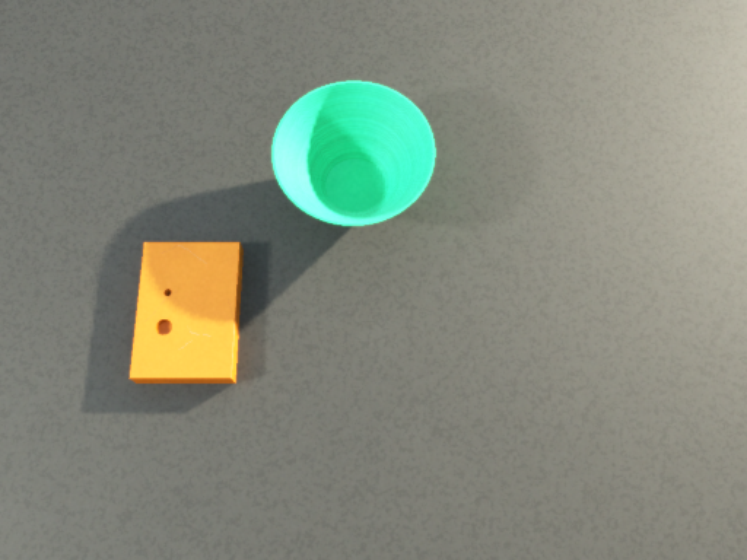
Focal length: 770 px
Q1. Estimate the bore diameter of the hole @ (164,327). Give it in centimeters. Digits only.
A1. 1.0

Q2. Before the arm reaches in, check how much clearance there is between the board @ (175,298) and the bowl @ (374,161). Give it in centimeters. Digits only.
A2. 4.9

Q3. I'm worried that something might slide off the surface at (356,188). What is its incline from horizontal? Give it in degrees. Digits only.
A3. 0

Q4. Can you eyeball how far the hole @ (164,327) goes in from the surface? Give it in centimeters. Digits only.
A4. 0.6

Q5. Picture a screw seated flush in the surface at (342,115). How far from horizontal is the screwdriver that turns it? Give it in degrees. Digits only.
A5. 32

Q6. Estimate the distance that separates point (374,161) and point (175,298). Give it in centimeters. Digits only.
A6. 15.6

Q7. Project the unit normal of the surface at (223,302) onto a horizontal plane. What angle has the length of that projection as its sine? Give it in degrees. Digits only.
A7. 0

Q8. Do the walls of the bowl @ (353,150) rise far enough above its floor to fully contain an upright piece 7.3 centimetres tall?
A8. No.

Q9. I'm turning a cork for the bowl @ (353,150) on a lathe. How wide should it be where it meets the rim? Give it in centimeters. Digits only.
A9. 9.6

